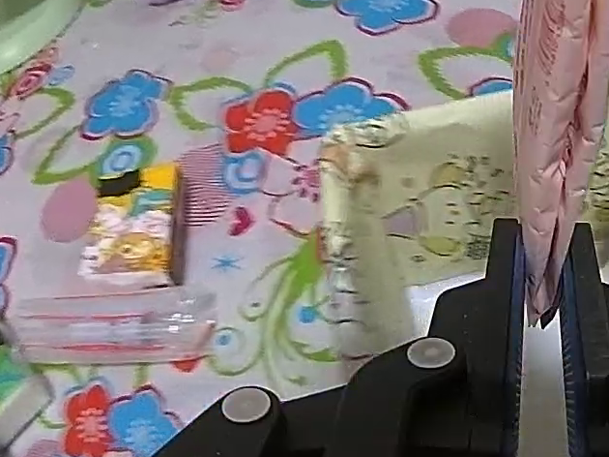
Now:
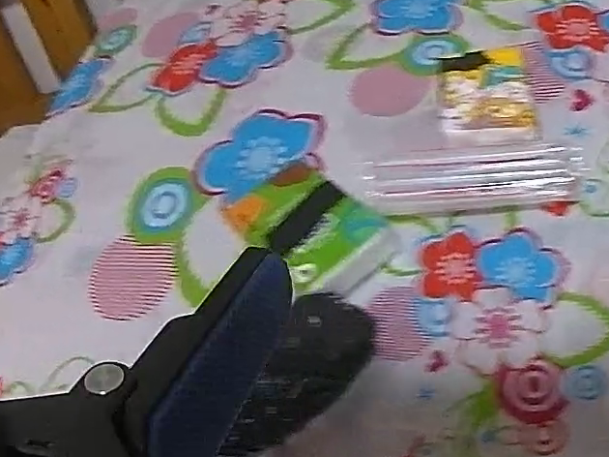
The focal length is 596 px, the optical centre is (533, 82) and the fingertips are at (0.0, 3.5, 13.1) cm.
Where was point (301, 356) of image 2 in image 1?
out of view
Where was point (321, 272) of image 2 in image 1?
out of view
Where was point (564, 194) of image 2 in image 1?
[190, 348]
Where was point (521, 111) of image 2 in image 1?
[152, 250]
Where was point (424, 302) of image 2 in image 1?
out of view
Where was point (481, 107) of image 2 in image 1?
[117, 245]
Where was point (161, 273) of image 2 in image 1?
out of view
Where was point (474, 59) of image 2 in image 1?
[129, 181]
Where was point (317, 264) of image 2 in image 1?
out of view
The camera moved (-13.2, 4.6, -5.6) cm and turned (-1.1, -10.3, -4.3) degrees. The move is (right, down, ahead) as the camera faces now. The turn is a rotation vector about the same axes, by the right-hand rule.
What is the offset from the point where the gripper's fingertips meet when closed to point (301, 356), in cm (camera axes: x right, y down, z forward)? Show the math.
In image 1: out of view, so can't triangulate
Depth by eye ≈ 19.2 cm
Right of the camera ≈ -8.6 cm
Down from the camera ≈ 10.1 cm
From the fingertips = (right, down, depth) − fingertips = (-8.6, 10.1, 19.2) − (0.0, 3.5, 13.1) = (-8.6, 6.6, 6.1) cm
Between the fingers? no
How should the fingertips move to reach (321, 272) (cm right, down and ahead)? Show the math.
In image 1: out of view, so can't triangulate
Depth by eye ≈ 23.4 cm
Right of the camera ≈ -9.1 cm
Down from the camera ≈ 8.1 cm
From the fingertips = (right, down, depth) − fingertips = (-9.1, 8.1, 23.4) − (0.0, 3.5, 13.1) = (-9.1, 4.6, 10.3) cm
Between the fingers? no
